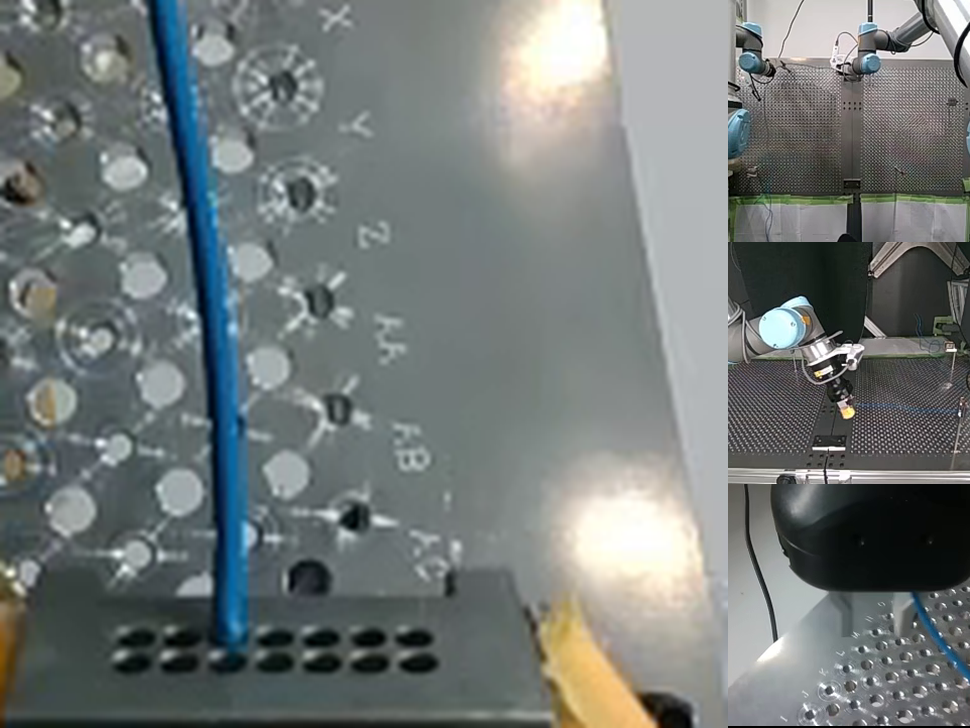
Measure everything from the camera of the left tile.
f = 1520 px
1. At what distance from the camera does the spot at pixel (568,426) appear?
11.1 in.
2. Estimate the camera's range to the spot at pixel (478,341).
11.1 in.
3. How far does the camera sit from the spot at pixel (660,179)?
12.1 in.
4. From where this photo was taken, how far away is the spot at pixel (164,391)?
10.7 in.
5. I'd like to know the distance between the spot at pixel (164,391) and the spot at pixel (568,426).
2.9 in.
